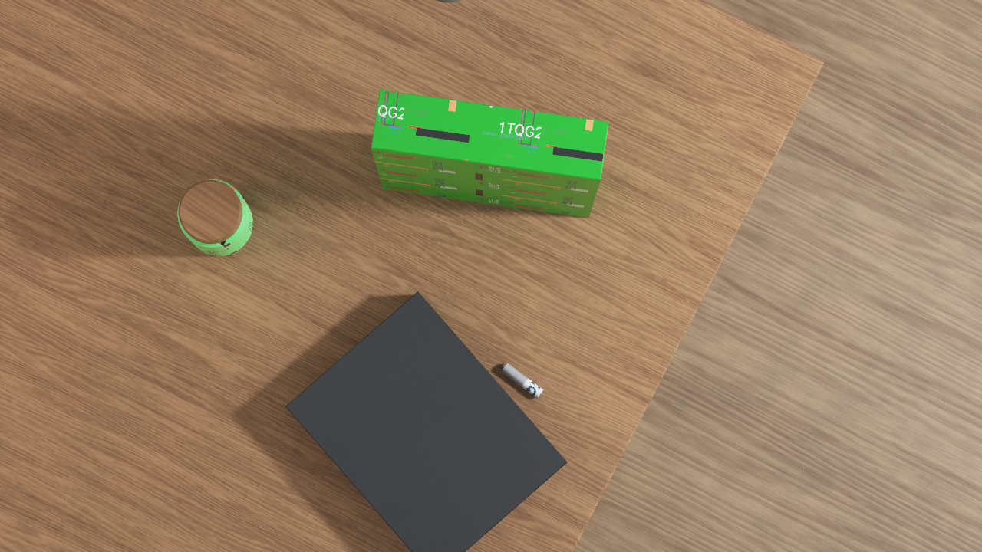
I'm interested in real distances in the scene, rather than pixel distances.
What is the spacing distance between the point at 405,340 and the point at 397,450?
0.106m

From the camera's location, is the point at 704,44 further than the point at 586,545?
No

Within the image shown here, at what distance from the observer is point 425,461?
2.822 m

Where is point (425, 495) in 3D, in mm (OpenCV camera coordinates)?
(-62, 209, 2819)

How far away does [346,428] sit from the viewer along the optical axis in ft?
9.268

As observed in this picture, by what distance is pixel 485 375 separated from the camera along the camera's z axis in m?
2.830

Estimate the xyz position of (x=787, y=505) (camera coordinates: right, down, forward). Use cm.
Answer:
(35.9, 27.8, 358.2)

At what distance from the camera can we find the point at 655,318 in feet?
9.426

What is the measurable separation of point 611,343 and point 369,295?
240 millimetres

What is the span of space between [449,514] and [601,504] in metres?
0.785

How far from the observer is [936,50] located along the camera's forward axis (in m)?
3.633

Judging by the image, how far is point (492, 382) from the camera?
2829 mm

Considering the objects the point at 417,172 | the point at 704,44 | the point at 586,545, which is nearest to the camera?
the point at 417,172

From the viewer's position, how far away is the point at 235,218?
2.772 meters

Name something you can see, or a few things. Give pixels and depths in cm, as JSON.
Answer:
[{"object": "jar", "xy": [215, 217], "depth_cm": 277.2}]

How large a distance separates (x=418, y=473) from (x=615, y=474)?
0.796m

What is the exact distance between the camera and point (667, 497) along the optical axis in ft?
11.753
